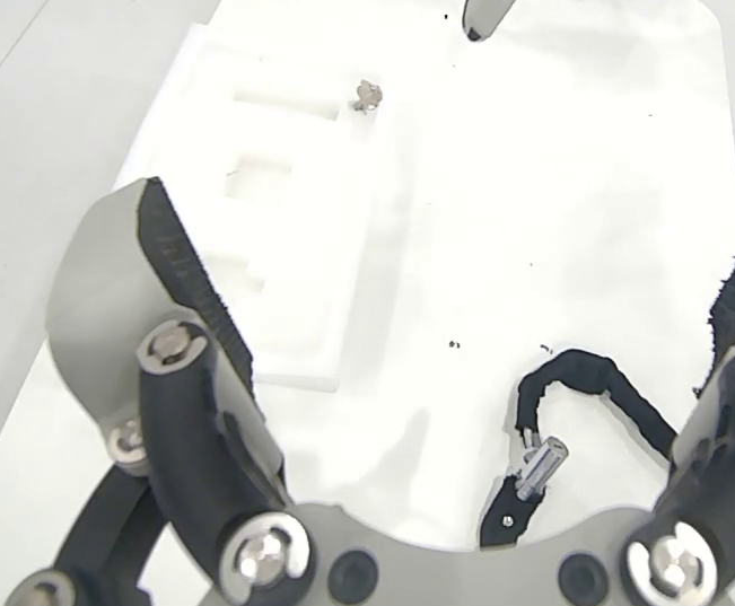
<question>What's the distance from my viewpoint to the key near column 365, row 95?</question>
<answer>49.6 centimetres</answer>
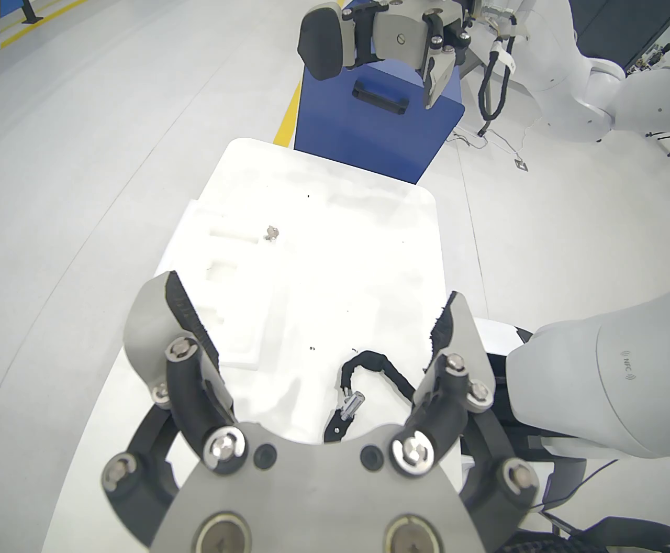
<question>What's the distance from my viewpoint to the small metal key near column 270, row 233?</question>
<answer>51.4 centimetres</answer>
